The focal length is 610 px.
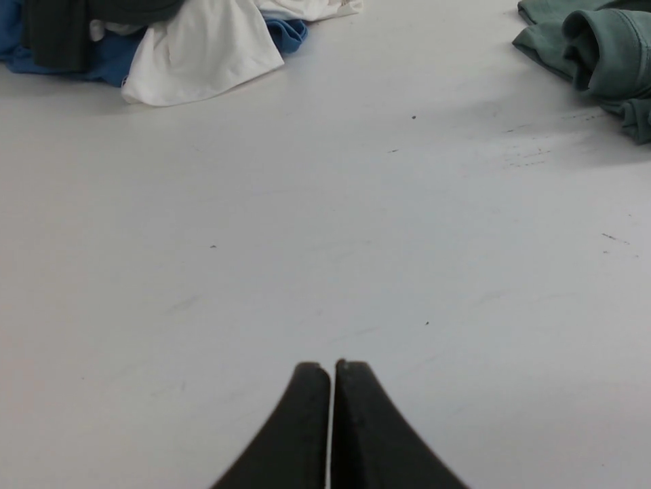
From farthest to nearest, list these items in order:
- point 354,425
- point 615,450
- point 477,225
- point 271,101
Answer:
point 271,101
point 477,225
point 615,450
point 354,425

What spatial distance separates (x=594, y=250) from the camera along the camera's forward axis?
0.32m

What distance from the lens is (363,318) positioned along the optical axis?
30.8cm

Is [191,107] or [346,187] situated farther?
[191,107]

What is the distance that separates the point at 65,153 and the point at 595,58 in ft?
1.32

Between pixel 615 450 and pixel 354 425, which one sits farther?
pixel 615 450

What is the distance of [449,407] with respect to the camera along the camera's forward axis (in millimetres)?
261

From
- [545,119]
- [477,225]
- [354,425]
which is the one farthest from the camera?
[545,119]

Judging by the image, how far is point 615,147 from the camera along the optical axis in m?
0.39

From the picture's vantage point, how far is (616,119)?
418mm

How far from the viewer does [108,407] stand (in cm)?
28.7

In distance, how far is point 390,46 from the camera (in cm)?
57.1

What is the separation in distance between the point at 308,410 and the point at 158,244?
0.31 m

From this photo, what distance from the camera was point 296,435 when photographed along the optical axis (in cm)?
8.6

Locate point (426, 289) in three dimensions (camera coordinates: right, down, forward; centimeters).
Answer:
(5.2, 2.3, 31.7)

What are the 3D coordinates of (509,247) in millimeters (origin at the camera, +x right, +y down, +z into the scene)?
(100, 2, 334)

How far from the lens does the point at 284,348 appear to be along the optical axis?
0.30 meters

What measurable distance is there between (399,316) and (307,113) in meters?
0.24

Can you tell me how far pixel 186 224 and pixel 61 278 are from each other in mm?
81

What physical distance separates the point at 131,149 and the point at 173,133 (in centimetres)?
3.6

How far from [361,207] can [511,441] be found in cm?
17.8

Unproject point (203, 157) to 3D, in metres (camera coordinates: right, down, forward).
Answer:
(-0.092, -0.065, 0.460)
